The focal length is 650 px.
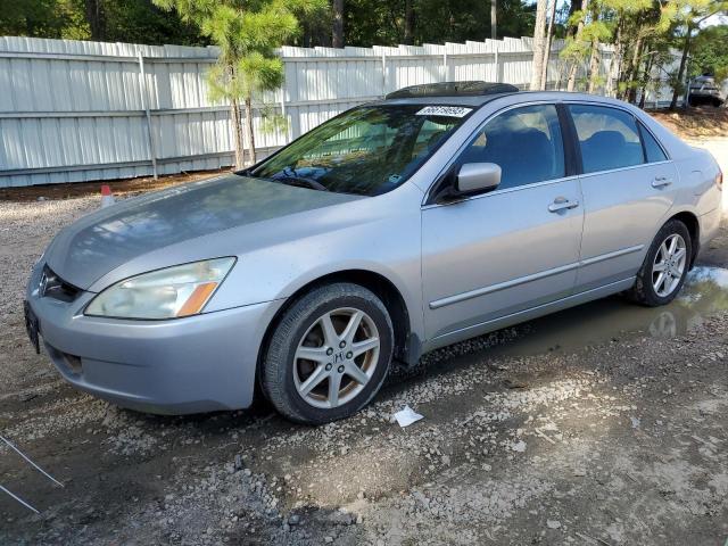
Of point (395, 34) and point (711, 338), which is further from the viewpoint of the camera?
point (395, 34)

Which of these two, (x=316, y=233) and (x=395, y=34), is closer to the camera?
(x=316, y=233)

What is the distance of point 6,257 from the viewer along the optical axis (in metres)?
6.70

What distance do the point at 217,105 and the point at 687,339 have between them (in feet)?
34.3

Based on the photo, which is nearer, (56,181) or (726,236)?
(726,236)

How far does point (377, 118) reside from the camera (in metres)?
4.33

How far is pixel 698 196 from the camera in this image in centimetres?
514

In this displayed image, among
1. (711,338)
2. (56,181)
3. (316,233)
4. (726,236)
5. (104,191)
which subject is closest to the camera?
(316,233)

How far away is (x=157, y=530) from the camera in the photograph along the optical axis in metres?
2.60

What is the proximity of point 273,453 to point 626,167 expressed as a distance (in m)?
3.17

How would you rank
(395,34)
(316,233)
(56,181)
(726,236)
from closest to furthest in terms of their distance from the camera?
(316,233) < (726,236) < (56,181) < (395,34)

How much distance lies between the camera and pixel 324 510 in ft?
8.95

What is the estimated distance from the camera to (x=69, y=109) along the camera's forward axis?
11102 mm

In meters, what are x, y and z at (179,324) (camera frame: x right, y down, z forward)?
(-0.80, 0.22, 2.84)

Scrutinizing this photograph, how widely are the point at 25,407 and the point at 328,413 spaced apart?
172 centimetres

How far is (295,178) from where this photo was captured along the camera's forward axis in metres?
4.05

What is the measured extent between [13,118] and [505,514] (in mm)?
10655

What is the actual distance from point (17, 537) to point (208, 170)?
11.2 metres

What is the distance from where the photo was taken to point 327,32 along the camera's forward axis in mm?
28062

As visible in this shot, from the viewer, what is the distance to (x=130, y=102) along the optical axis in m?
11.7

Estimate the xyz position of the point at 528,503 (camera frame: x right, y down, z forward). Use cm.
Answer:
(70, 97, 277)

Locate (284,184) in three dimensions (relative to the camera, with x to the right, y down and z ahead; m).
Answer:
(-0.48, -0.53, 3.97)

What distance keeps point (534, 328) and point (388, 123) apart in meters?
1.86
